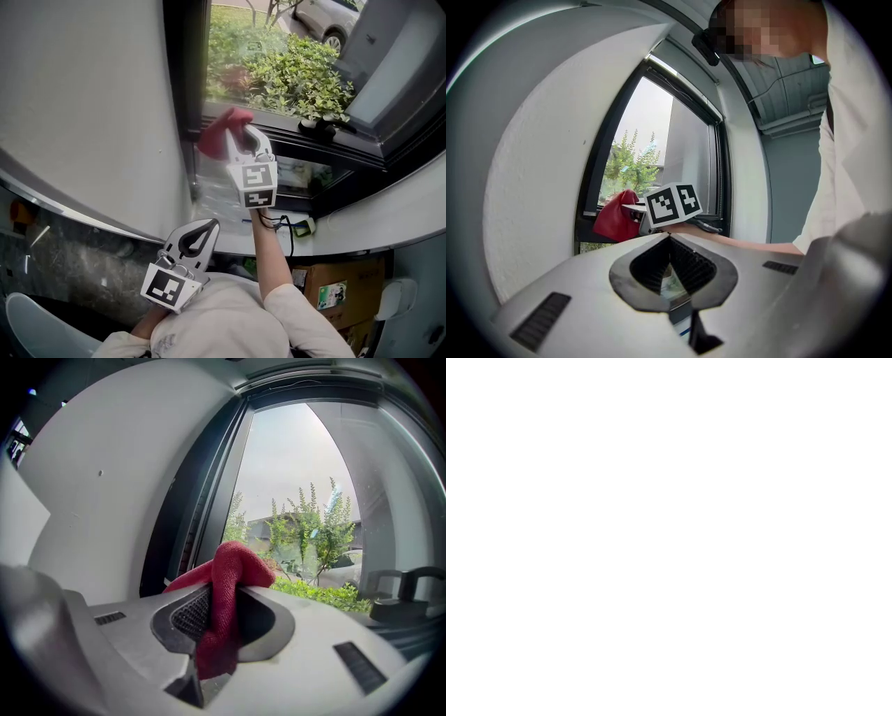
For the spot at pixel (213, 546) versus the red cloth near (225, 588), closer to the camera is the red cloth near (225, 588).
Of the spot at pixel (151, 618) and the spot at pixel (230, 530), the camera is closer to the spot at pixel (151, 618).
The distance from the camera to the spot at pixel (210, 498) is 7.3 inches.
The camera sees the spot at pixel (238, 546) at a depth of 4.0 inches.
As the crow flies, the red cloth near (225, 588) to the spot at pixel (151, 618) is 2.4 inches.
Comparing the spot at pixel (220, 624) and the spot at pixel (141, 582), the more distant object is the spot at pixel (141, 582).
